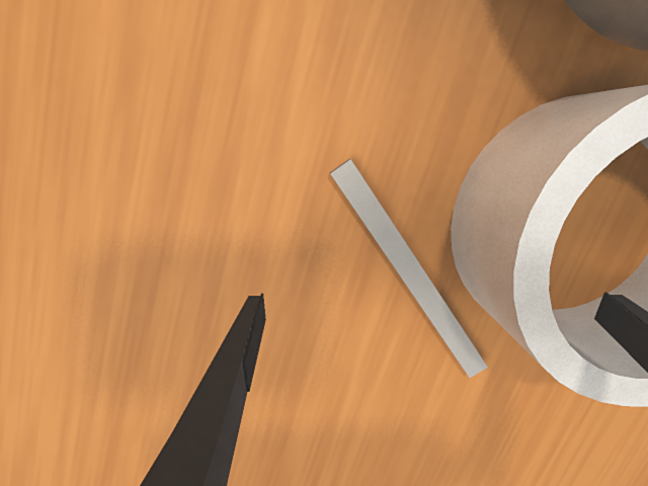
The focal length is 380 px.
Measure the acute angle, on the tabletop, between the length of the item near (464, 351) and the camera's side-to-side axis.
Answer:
approx. 55°
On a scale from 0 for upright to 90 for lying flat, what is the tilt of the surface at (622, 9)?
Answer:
approx. 11°
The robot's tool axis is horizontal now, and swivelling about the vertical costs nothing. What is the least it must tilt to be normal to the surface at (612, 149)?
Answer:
approx. 90°
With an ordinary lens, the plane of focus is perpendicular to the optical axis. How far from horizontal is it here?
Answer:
approx. 16°
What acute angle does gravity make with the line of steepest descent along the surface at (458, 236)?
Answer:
approx. 0°
